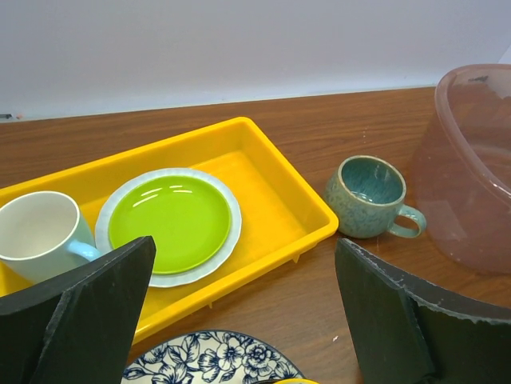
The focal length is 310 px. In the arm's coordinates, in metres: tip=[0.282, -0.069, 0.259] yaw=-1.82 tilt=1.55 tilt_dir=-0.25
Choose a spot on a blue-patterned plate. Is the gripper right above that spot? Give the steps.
Blue-patterned plate: pixel (211, 360)
Where the gripper would land: (234, 353)
Error right in the image ≈ -0.021 m
Error up in the image ≈ -0.006 m
Image right, in the arm's axes = (cos(yaw), sin(yaw)) = (cos(-1.82), sin(-1.82)) = (-0.247, -0.969)
Image up, in the arm's axes = (-sin(yaw), cos(yaw)) = (0.969, -0.247)
Move = error right × image right + error up × image up = -0.021 × (-0.247, -0.969) + (-0.006) × (0.969, -0.247) = (-0.001, 0.022) m
New position = tip + move = (0.282, -0.069) + (-0.001, 0.022) = (0.281, -0.047) m
Distance to move = √((-0.001)² + 0.022²) = 0.022 m
Lined up (within 0.02 m)? 0.022 ≥ 0.02, so no
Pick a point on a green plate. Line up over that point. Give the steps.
Green plate: pixel (169, 222)
Where the gripper would land: (234, 353)
Error right in the image ≈ -0.094 m
Error up in the image ≈ 0.163 m
Image right, in the arm's axes = (cos(yaw), sin(yaw)) = (cos(-1.82), sin(-1.82)) = (-0.247, -0.969)
Image up, in the arm's axes = (-sin(yaw), cos(yaw)) = (0.969, -0.247)
Move = error right × image right + error up × image up = -0.094 × (-0.247, -0.969) + 0.163 × (0.969, -0.247) = (0.181, 0.051) m
New position = tip + move = (0.282, -0.069) + (0.181, 0.051) = (0.463, -0.018) m
Distance to move = √(0.181² + 0.051²) = 0.188 m
Lined up before moving (within 0.02 m)? 0.188 ≥ 0.02, so no
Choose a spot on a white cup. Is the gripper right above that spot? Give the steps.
White cup: pixel (41, 233)
Where the gripper would land: (234, 353)
Error right in the image ≈ -0.219 m
Error up in the image ≈ 0.111 m
Image right, in the arm's axes = (cos(yaw), sin(yaw)) = (cos(-1.82), sin(-1.82)) = (-0.247, -0.969)
Image up, in the arm's axes = (-sin(yaw), cos(yaw)) = (0.969, -0.247)
Move = error right × image right + error up × image up = -0.219 × (-0.247, -0.969) + 0.111 × (0.969, -0.247) = (0.162, 0.185) m
New position = tip + move = (0.282, -0.069) + (0.162, 0.185) = (0.444, 0.116) m
Distance to move = √(0.162² + 0.185²) = 0.246 m
Lined up (within 0.02 m)? 0.246 ≥ 0.02, so no
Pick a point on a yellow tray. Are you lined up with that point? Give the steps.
Yellow tray: pixel (271, 184)
Where the gripper would land: (234, 353)
Error right in the image ≈ 0.047 m
Error up in the image ≈ 0.257 m
Image right, in the arm's axes = (cos(yaw), sin(yaw)) = (cos(-1.82), sin(-1.82)) = (-0.247, -0.969)
Image up, in the arm's axes = (-sin(yaw), cos(yaw)) = (0.969, -0.247)
Move = error right × image right + error up × image up = 0.047 × (-0.247, -0.969) + 0.257 × (0.969, -0.247) = (0.237, -0.109) m
New position = tip + move = (0.282, -0.069) + (0.237, -0.109) = (0.519, -0.178) m
Distance to move = √(0.237² + (-0.109)²) = 0.261 m
Lined up (within 0.02 m)? 0.261 ≥ 0.02, so no
